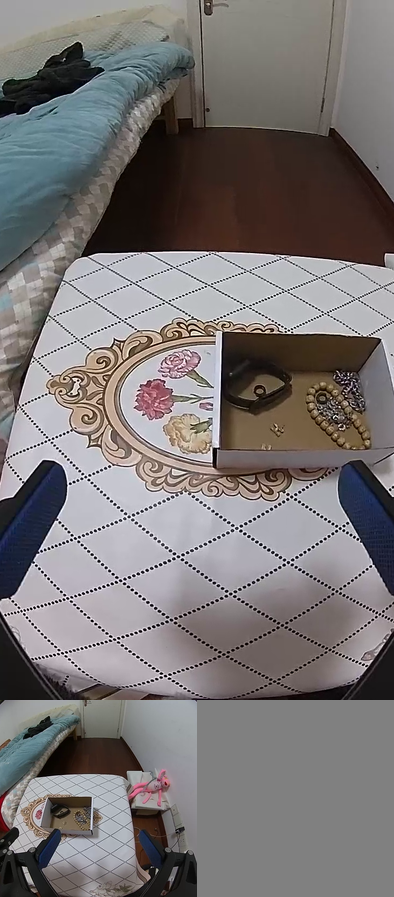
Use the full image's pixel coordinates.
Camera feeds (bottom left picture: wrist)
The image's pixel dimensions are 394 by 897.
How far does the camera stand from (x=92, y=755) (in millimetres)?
1412

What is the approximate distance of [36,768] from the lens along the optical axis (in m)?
0.572

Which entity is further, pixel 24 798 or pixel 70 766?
pixel 70 766

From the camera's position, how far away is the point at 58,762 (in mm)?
1313

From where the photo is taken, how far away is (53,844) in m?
0.082

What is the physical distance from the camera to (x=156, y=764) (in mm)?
796

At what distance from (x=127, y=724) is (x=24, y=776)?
6.331 feet

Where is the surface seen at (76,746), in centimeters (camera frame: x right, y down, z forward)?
(-43.6, -104.7, 163.4)

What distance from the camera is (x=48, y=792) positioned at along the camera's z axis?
42.3 centimetres

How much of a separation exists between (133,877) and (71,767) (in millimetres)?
1336

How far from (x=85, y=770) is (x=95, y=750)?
2.068 feet

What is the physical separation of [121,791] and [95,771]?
2.739 feet

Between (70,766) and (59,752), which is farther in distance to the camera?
(59,752)

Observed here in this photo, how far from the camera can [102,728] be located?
1725mm

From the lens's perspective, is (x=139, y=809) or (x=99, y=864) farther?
(x=139, y=809)

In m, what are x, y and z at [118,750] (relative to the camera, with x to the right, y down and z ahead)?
(0.361, -0.908, 1.568)

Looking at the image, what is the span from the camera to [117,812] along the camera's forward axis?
37.1 centimetres
